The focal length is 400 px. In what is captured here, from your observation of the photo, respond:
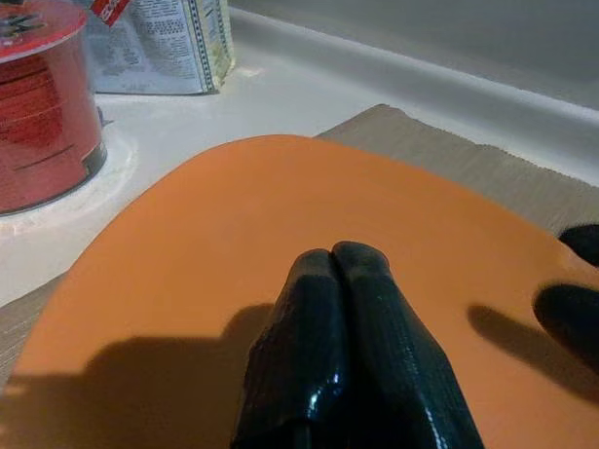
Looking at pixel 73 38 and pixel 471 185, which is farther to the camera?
pixel 471 185

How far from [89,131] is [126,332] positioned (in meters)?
0.148

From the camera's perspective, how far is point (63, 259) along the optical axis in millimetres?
208

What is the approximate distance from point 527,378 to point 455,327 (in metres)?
0.029

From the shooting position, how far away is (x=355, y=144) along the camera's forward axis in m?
0.293

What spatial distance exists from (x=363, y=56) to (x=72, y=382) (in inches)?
12.56

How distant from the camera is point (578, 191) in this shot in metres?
0.252

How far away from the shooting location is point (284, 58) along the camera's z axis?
394 millimetres

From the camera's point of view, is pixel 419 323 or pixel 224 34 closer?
pixel 419 323

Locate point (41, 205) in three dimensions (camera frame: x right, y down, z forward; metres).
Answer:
(-0.151, -0.011, 0.230)

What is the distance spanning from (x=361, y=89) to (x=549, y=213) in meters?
0.185

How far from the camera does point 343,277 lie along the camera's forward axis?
0.083m

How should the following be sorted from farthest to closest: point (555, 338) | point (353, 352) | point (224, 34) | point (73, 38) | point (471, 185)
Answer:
point (224, 34)
point (471, 185)
point (73, 38)
point (555, 338)
point (353, 352)

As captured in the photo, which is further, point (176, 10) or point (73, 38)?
point (176, 10)

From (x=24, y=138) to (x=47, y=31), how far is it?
2.12 inches

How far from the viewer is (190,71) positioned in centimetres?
31.6

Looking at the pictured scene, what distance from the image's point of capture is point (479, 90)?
291 mm

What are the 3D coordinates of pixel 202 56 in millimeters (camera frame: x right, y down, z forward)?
(-77, -132, 311)

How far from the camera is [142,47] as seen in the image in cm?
29.9

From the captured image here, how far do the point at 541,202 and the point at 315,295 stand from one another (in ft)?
0.750

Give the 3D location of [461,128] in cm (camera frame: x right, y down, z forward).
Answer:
(12.4, -7.4, 30.2)

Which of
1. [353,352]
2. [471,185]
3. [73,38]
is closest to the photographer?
[353,352]

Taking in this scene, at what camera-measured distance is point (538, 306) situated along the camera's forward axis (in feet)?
0.454
